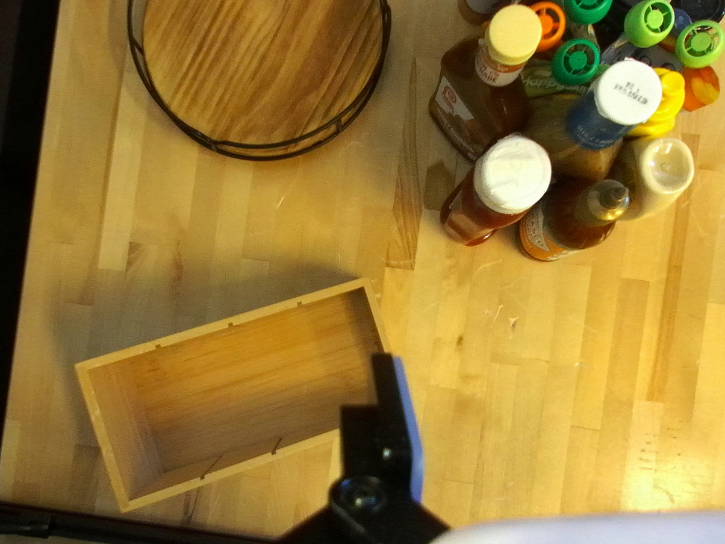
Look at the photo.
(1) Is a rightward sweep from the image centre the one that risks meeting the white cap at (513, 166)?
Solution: yes
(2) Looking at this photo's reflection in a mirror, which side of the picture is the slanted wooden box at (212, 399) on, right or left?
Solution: right
